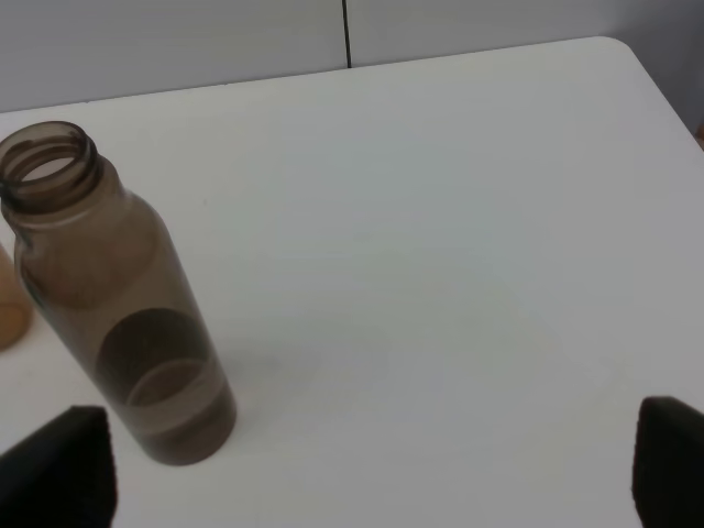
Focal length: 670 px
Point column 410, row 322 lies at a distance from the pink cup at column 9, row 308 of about 28 cm.
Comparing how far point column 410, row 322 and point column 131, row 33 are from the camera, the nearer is point column 410, row 322.
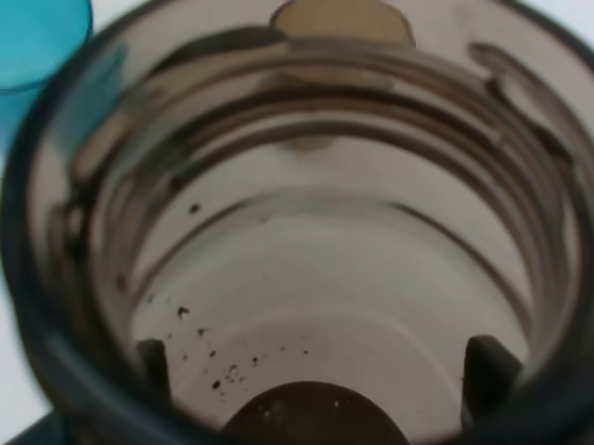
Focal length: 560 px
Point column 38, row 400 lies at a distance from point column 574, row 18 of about 44 cm.
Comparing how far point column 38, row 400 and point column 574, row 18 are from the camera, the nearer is point column 38, row 400.
